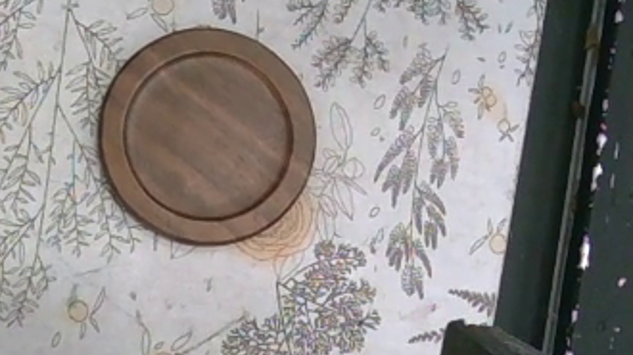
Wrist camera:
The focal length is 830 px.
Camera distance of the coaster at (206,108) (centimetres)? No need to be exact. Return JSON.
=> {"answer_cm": 34}
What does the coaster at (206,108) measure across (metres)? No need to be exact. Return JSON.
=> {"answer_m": 0.09}
